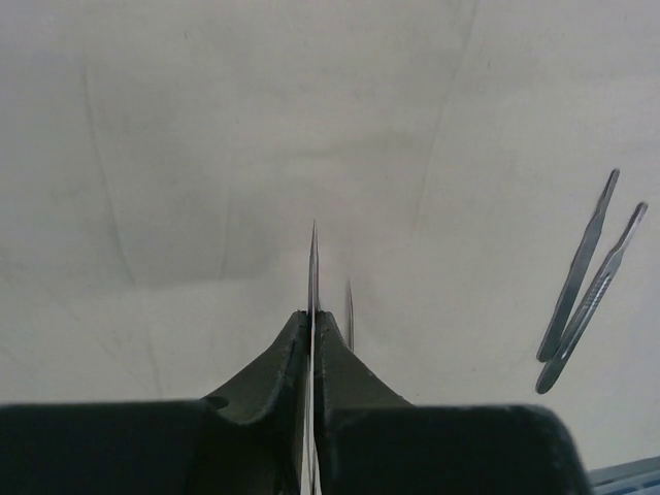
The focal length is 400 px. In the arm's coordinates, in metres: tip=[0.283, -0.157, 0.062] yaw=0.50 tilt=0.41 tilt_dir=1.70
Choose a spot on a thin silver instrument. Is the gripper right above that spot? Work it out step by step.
Thin silver instrument: at (549, 348)
Where the gripper would land: (302, 257)
Error right in the image ≈ 0.153 m
Error up in the image ≈ -0.076 m
Image right, in the arm's axes = (cos(yaw), sin(yaw)) = (cos(0.50), sin(0.50)) = (0.878, 0.479)
Image up, in the arm's axes = (-sin(yaw), cos(yaw)) = (-0.479, 0.878)
Move = error right · image right + error up · image up = 0.153 · (0.878, 0.479) + (-0.076) · (-0.479, 0.878) = (0.171, 0.007) m
Target = tip + move = (0.283, -0.157) + (0.171, 0.007) = (0.454, -0.150) m
Length of the move = √(0.171² + 0.007²) = 0.171 m
Lined up (within 0.02 m)? 0.171 ≥ 0.02, so no
